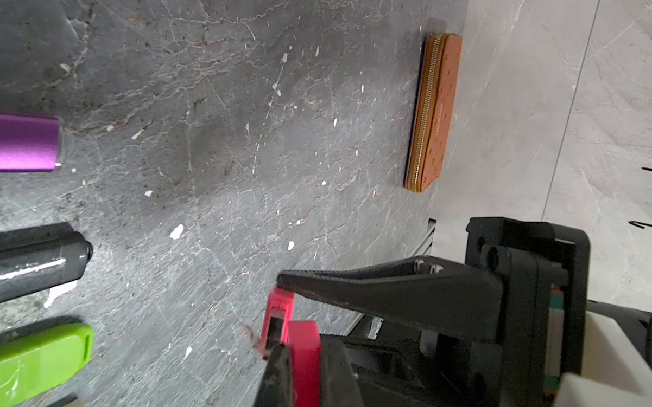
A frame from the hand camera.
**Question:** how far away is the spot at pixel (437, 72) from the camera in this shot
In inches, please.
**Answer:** 17.1 inches

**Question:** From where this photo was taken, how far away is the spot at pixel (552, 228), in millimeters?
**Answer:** 132 millimeters

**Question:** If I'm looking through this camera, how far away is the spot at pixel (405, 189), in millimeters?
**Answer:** 523 millimeters

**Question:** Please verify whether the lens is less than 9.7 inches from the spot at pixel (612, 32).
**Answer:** no

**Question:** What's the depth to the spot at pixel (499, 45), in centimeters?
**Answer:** 64.0 centimeters

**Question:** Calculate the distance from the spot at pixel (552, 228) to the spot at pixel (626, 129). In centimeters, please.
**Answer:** 60.9 centimeters

